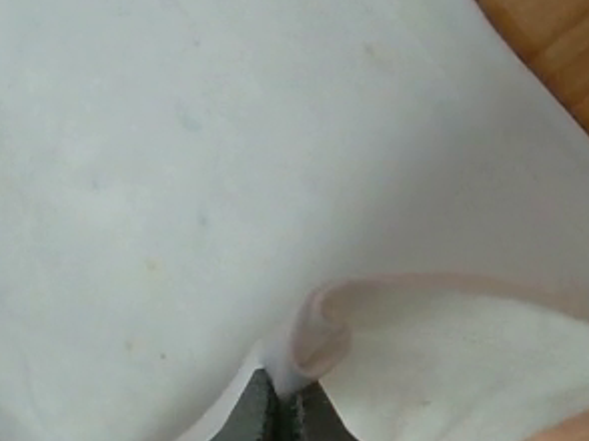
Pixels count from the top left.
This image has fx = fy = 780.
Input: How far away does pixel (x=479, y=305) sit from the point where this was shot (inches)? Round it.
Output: 9
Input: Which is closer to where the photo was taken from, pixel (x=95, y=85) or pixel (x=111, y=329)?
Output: pixel (x=95, y=85)
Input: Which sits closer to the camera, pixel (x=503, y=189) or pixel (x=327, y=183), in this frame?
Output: pixel (x=503, y=189)
